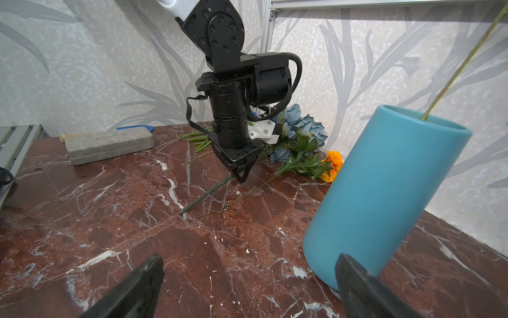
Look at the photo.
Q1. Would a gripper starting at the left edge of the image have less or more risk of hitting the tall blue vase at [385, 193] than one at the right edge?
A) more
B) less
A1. B

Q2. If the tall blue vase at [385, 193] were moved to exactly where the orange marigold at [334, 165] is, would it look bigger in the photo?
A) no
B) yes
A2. A

